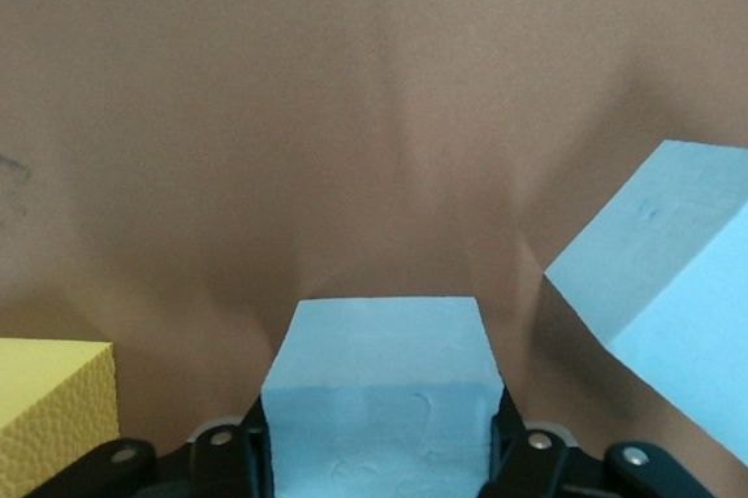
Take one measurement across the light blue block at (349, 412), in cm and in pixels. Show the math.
Real span ~ 5.7 cm
Edge pixels: (266, 412), (494, 412)
Span in the image = 494 - 266 = 228 px
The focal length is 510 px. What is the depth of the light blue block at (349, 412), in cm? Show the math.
Distance = focal length * real span / span in the image = 510 * 5.7 / 228 = 12.8 cm
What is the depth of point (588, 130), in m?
0.167
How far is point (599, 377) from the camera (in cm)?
18.6
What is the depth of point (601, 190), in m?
0.171
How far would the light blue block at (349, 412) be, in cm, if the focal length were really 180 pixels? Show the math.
Distance = focal length * real span / span in the image = 180 * 5.7 / 228 = 4.5 cm
